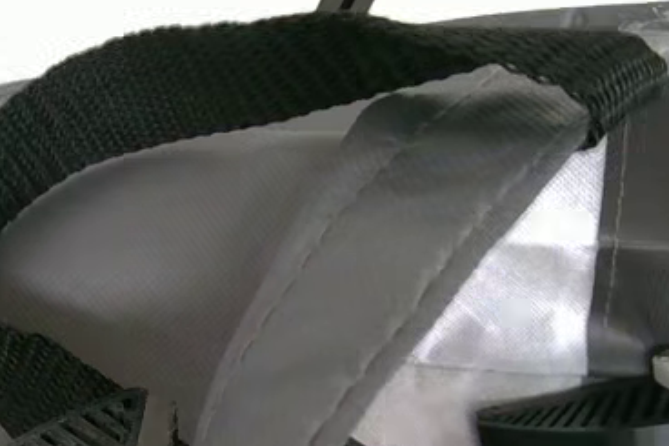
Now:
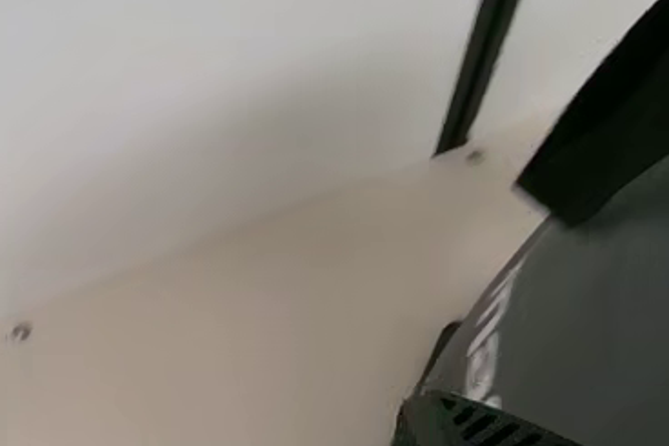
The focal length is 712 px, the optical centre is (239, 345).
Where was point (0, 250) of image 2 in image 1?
out of view
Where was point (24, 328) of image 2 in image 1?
out of view
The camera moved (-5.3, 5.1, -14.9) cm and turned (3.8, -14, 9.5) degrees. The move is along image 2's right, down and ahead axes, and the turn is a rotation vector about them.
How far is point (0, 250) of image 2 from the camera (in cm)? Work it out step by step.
Same point in image 1: out of view, so can't triangulate
Depth ≈ 51.2 cm
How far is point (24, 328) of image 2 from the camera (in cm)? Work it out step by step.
Same point in image 1: out of view, so can't triangulate
Depth ≈ 57.5 cm
